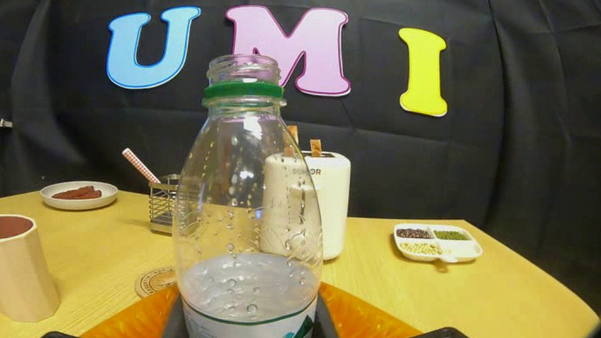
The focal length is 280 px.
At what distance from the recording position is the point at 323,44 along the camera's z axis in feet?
2.236

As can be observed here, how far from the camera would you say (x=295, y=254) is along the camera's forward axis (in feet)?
0.310

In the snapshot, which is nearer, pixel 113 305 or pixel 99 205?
pixel 113 305

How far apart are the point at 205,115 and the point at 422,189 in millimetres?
627

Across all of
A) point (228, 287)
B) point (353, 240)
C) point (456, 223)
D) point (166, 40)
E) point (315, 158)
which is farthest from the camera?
point (166, 40)

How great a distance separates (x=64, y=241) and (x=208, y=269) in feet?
1.307

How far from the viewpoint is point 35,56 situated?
67.3 cm

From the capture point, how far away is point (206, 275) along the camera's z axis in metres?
0.087

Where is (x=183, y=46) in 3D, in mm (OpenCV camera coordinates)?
(-319, -404, 683)

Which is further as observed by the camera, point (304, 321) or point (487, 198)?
point (487, 198)

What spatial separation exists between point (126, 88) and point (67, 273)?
68.2 centimetres

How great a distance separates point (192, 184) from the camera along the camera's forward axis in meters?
0.091

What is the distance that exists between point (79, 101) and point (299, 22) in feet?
2.499

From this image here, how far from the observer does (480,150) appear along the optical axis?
0.715m

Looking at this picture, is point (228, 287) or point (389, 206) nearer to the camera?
point (228, 287)

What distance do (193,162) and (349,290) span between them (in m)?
0.278

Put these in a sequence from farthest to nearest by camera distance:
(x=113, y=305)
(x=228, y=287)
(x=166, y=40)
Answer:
(x=166, y=40), (x=113, y=305), (x=228, y=287)

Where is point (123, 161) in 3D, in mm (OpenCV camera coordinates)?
(-522, -26, 719)

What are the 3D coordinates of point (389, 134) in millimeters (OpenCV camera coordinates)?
(235, -100, 706)

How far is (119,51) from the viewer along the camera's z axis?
2.238 feet

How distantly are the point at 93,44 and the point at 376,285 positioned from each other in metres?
1.091

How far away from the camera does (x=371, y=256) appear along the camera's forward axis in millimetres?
398

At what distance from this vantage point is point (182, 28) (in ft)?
2.221
